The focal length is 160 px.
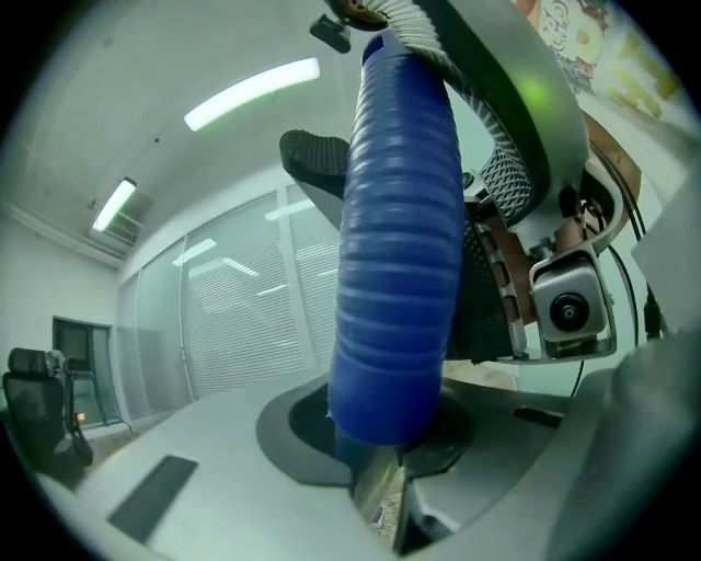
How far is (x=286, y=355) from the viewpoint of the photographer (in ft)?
3.350

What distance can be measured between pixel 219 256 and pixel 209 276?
0.192m

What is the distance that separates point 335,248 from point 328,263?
0.400 feet

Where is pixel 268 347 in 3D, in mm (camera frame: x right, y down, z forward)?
(-599, 471, 1035)

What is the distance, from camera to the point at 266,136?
137.0 centimetres

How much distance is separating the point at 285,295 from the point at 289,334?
271 mm

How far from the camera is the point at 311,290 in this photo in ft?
3.578

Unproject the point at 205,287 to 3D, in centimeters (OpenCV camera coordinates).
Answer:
(-127.7, 5.9, 113.3)

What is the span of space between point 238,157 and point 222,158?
275mm

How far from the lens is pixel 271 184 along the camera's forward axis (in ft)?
4.084

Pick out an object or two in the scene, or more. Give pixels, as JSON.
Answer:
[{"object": "grip", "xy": [400, 252]}]

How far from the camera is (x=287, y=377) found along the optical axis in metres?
0.994

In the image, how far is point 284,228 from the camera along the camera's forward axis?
3.833 feet

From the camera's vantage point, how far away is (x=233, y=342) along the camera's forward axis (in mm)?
1052

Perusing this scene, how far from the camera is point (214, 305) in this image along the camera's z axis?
3.628 ft
